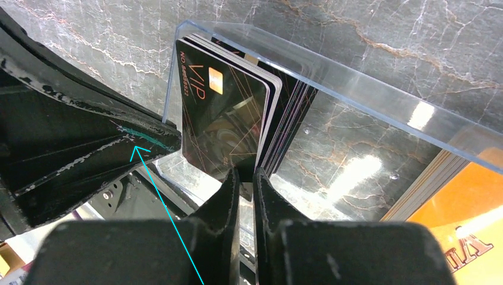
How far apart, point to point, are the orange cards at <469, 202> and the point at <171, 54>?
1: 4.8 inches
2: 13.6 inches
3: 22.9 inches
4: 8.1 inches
4
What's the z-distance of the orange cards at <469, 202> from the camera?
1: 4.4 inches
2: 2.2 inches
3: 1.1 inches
1
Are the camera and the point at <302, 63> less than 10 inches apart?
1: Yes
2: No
1
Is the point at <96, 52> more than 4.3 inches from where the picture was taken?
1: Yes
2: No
1
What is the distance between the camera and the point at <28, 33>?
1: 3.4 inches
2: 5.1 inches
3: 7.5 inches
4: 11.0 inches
4
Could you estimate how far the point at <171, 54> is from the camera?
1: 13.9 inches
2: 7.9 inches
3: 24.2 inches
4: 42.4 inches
2
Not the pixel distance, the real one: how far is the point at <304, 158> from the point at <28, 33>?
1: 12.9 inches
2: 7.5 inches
1
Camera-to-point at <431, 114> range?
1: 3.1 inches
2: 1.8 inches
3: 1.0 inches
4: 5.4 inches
4
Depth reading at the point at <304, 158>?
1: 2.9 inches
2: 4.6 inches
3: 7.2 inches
3
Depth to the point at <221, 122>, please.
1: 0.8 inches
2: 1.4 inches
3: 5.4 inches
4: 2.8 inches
3
